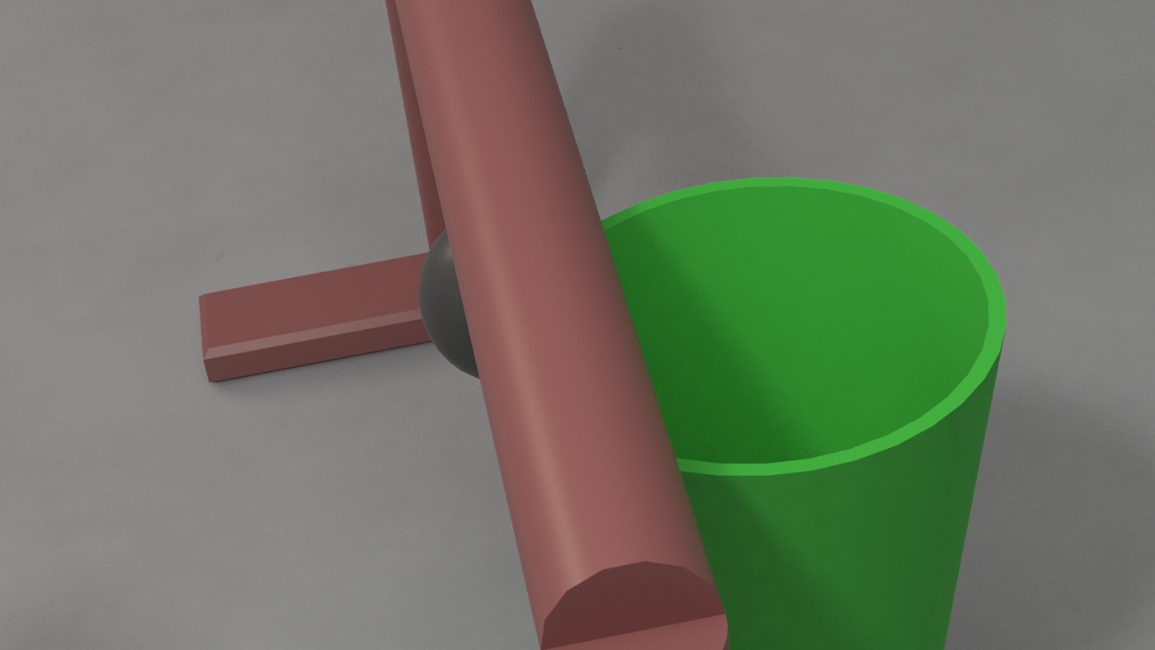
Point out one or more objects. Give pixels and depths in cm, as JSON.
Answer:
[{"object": "cup", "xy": [813, 371], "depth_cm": 48.1}]

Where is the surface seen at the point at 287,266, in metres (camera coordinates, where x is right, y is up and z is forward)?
(-0.085, 0.017, 0.710)

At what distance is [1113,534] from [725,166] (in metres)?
0.194

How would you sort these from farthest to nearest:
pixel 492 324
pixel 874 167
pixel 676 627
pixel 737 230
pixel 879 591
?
1. pixel 874 167
2. pixel 737 230
3. pixel 879 591
4. pixel 492 324
5. pixel 676 627

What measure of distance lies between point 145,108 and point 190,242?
0.083 metres

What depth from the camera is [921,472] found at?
409mm

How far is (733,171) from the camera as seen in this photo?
2.377 ft

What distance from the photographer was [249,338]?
0.664 metres

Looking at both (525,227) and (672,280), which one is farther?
(672,280)

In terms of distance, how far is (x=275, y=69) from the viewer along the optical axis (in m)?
0.801

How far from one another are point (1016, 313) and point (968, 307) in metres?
0.220

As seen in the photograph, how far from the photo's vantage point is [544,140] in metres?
0.429

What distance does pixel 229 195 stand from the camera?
74.3 cm

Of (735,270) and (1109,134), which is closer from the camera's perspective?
(735,270)

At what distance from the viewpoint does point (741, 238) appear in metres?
0.469

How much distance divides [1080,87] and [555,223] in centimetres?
37.4

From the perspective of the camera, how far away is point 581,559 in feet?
1.120

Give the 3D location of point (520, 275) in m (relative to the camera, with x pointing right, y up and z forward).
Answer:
(-0.009, 0.008, 0.395)
